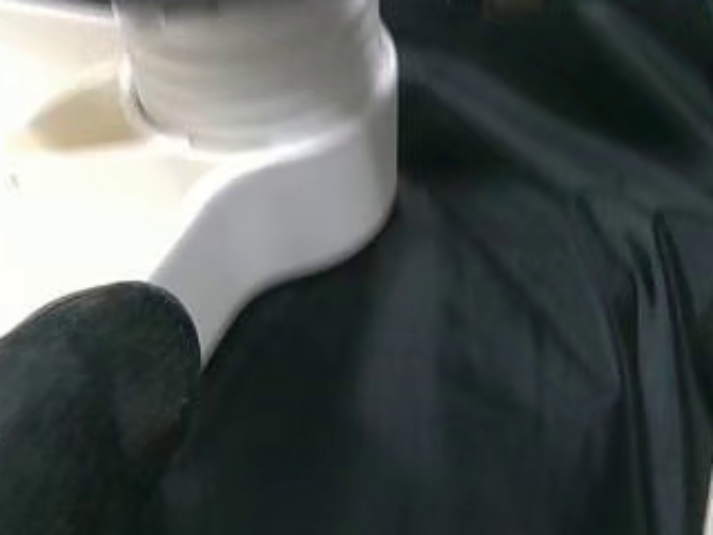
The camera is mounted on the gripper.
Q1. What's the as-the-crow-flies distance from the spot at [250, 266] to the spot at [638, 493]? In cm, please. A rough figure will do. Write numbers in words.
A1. Eight centimetres.

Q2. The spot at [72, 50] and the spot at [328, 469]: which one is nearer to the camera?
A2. The spot at [328, 469].

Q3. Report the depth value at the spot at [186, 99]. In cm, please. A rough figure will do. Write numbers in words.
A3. Fifteen centimetres.

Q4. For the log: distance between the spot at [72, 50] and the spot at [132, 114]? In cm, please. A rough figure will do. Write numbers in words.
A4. Three centimetres.

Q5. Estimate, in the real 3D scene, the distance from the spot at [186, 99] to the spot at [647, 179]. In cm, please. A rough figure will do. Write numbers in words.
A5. Nine centimetres.

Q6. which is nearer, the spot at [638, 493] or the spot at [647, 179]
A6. The spot at [638, 493].

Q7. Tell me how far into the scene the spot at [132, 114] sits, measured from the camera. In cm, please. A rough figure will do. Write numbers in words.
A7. Seventeen centimetres.

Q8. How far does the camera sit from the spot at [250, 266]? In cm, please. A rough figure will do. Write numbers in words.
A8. Sixteen centimetres.

